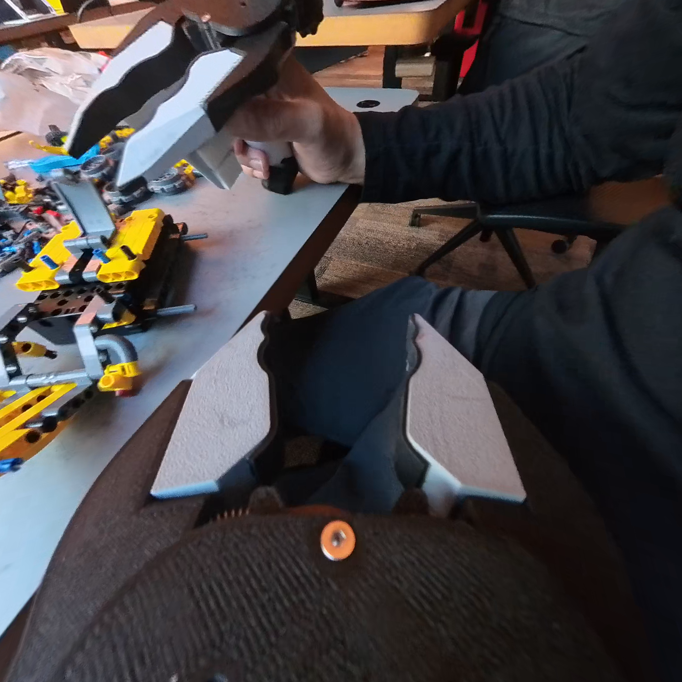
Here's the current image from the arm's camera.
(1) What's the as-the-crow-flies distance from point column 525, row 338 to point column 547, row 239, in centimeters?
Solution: 135.1
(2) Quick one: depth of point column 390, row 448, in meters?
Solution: 0.210
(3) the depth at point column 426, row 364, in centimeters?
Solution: 9.7
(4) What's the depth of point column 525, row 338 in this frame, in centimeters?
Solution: 19.3
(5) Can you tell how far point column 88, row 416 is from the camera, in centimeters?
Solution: 15.5
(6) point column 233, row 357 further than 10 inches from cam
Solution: No
